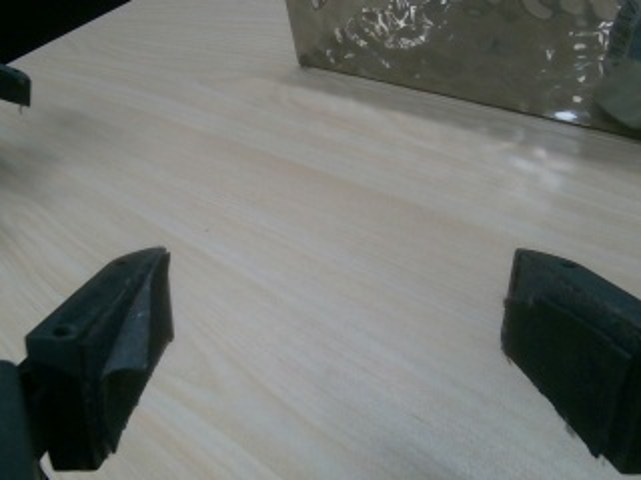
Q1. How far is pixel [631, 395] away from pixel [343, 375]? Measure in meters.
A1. 0.111 m.

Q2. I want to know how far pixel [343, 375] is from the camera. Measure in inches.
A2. 6.6 in.

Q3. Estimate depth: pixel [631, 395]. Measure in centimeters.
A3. 6.8 cm.

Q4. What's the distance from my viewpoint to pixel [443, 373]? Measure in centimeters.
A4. 16.3 cm.

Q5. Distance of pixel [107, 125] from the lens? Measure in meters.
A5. 0.335 m.

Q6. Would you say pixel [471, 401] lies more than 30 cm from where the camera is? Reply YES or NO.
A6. NO.

